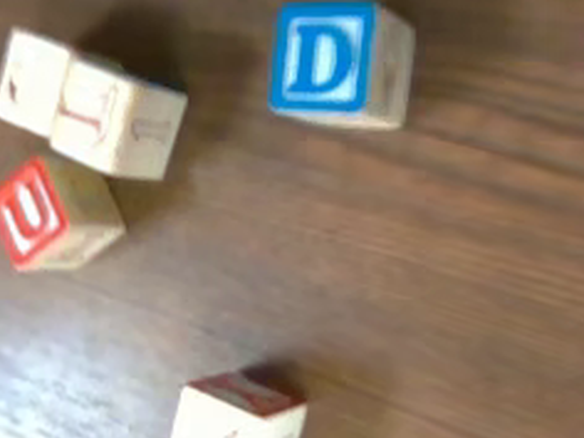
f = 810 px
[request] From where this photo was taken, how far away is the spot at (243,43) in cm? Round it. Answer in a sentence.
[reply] Along the camera's viewing axis, the spot at (243,43) is 27 centimetres out.
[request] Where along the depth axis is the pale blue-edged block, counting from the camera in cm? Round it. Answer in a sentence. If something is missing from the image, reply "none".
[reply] The distance from the camera to the pale blue-edged block is 22 centimetres.
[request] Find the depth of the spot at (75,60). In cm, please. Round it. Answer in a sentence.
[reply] The spot at (75,60) lies at roughly 27 centimetres from the camera.
